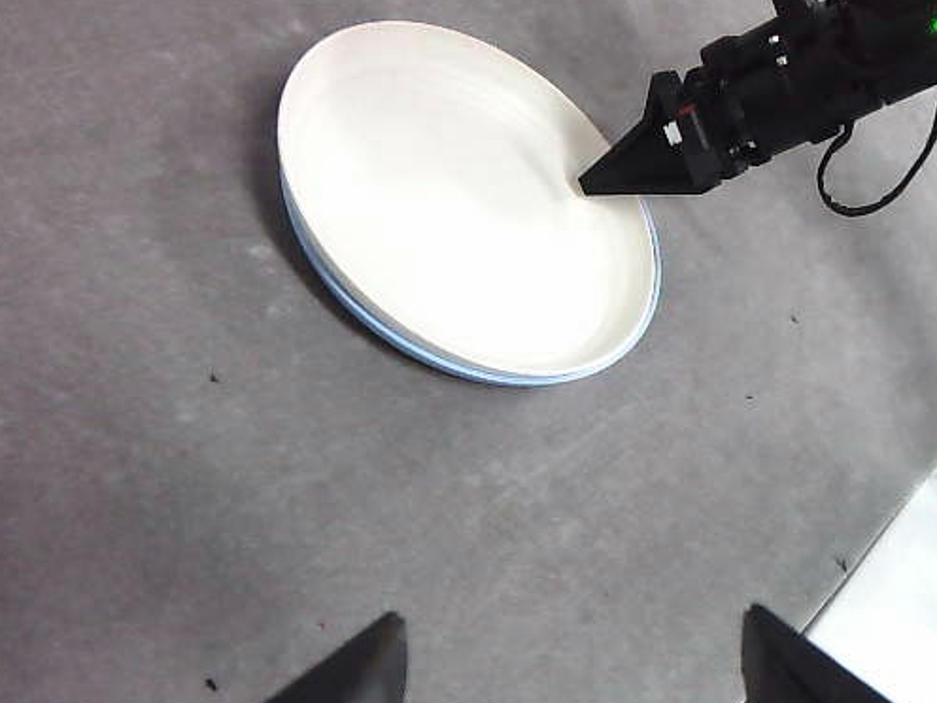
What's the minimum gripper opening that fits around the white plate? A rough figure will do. 21 cm
